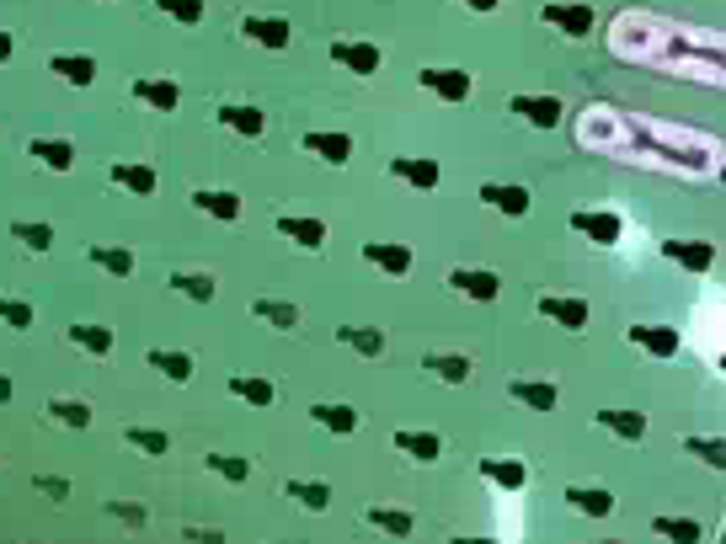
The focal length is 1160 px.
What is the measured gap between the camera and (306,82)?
0.632m

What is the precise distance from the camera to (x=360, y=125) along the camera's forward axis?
25.06 inches

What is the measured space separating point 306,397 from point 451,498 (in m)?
0.102

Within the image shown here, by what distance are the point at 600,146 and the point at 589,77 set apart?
0.121 ft

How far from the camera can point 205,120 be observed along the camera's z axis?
63.9cm

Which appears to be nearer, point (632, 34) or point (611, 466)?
point (632, 34)

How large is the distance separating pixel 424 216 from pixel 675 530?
232 millimetres

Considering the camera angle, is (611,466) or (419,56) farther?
(611,466)

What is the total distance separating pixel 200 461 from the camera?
0.688 meters

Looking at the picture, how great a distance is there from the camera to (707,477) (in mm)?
675

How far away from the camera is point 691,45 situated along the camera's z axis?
2.036 feet

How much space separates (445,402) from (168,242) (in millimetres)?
182

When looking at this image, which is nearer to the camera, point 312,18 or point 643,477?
point 312,18

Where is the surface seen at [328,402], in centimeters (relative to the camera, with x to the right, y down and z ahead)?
(-2.3, 7.5, 67.5)

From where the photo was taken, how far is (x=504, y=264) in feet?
2.137

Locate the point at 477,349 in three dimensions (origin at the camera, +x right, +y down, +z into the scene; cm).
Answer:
(6.0, 4.3, 66.4)

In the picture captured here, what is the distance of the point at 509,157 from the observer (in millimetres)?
638

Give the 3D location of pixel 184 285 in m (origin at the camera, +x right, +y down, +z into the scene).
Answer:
(-0.107, 0.008, 0.674)

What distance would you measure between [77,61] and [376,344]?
241 mm

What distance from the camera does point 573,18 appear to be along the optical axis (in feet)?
2.058

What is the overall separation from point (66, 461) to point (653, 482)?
340 mm
